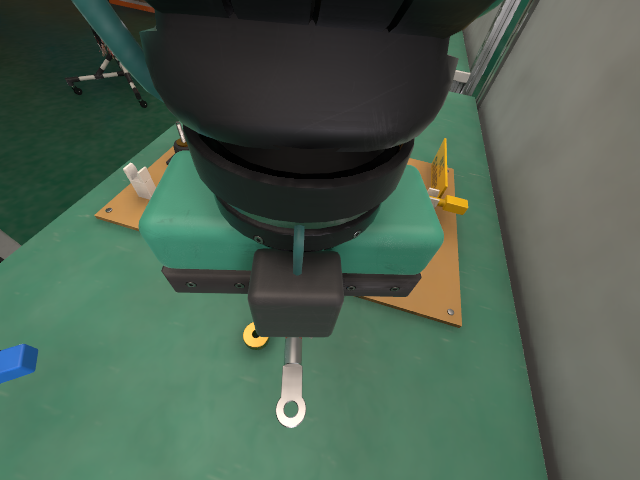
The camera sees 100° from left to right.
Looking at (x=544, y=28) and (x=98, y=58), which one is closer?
(x=544, y=28)

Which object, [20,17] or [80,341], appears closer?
[80,341]

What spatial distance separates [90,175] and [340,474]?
206.5cm

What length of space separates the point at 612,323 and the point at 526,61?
59.4 cm

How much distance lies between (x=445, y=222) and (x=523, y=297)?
15.6 centimetres

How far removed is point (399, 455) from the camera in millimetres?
266

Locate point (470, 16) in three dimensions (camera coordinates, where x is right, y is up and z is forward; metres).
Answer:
(0.027, 0.040, 0.048)

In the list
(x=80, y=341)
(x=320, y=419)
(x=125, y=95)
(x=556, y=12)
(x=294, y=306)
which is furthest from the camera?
(x=125, y=95)

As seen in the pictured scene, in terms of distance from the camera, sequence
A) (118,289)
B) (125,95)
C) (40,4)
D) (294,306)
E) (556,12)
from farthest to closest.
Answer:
(40,4) > (125,95) > (556,12) > (118,289) > (294,306)

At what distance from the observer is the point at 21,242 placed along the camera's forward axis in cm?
131.4

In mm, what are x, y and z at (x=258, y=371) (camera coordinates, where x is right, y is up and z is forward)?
(-68, -146, 300)

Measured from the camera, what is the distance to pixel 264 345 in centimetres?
31.0

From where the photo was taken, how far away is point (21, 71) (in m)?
2.308

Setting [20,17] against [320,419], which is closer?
[320,419]

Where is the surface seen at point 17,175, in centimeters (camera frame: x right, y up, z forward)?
(-176.4, 37.6, 157.8)

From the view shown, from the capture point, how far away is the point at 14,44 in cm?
260.7

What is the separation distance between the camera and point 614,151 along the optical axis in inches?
12.31

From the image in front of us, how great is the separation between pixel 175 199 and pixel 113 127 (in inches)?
97.64

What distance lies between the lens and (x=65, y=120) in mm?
1947

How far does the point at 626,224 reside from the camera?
0.275 metres

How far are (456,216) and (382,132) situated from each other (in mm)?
482

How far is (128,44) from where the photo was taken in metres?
0.061

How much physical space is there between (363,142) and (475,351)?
0.368 m
